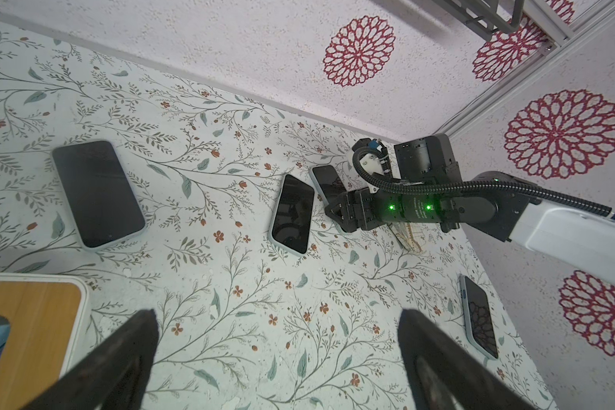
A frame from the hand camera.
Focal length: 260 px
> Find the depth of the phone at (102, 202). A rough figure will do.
33 cm
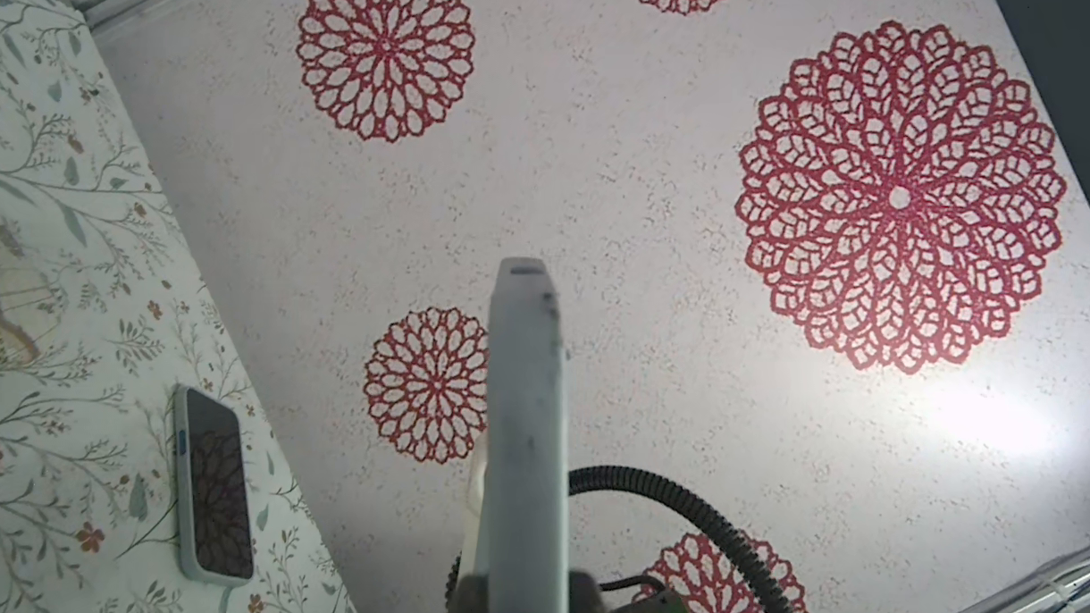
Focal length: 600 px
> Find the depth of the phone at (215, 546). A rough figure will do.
44 cm
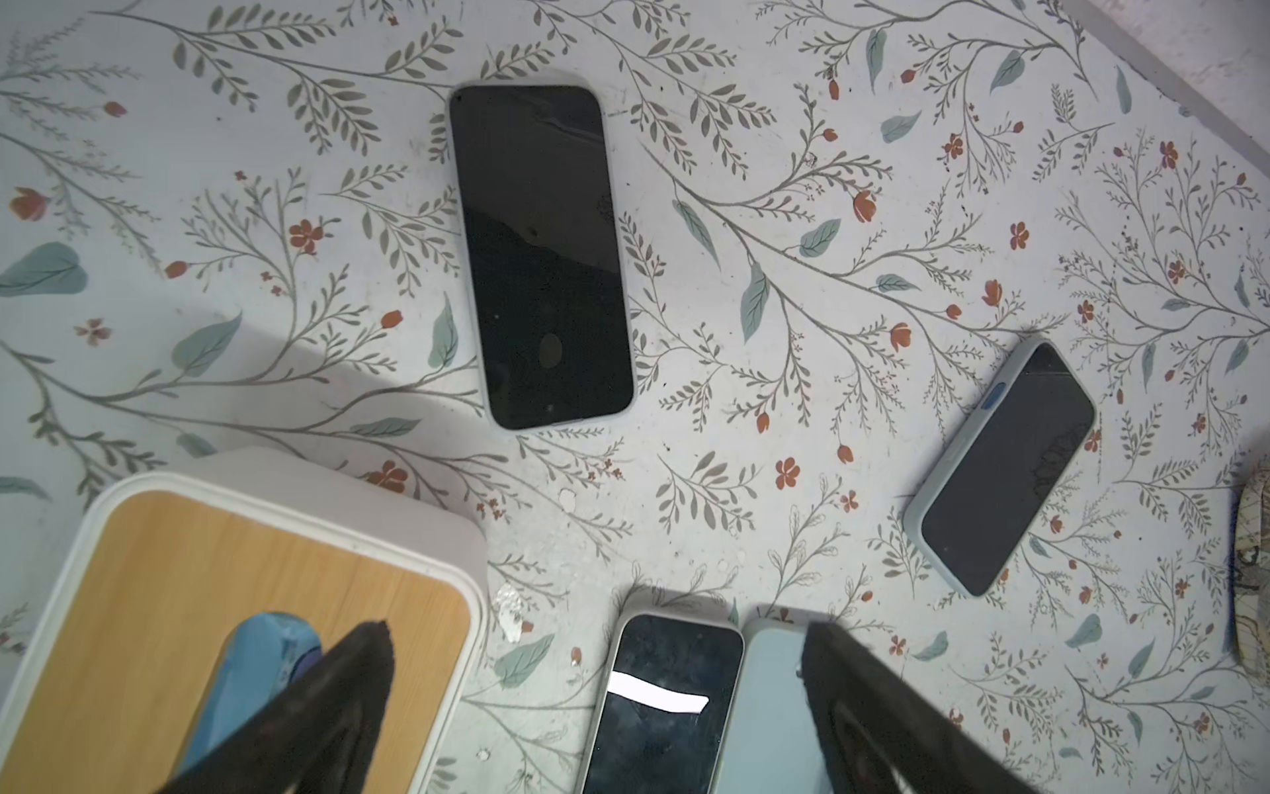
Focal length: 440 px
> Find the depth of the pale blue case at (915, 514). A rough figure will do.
25 cm
